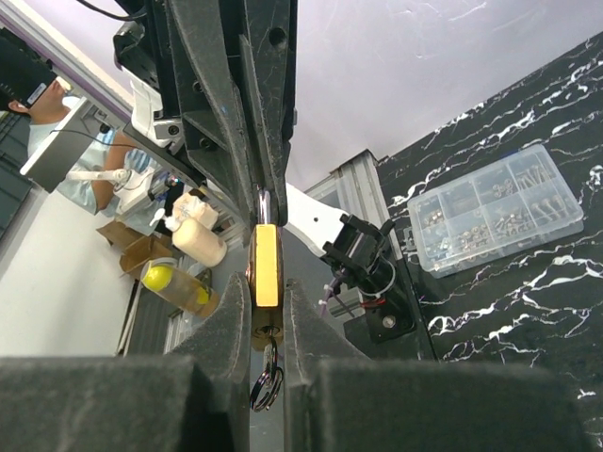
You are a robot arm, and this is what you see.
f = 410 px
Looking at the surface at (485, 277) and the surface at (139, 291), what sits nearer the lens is the surface at (485, 277).
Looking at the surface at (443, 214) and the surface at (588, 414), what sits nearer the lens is the surface at (588, 414).
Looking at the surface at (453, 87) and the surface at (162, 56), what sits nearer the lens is the surface at (162, 56).
